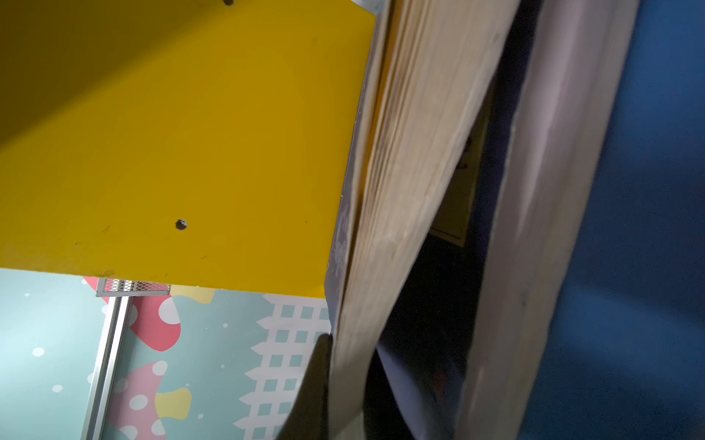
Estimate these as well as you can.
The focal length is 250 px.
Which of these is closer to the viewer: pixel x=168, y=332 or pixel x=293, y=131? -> pixel x=293, y=131
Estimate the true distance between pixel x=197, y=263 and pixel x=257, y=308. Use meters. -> 0.477 m
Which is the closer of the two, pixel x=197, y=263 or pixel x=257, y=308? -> pixel x=197, y=263
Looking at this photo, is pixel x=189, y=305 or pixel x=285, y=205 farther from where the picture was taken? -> pixel x=189, y=305
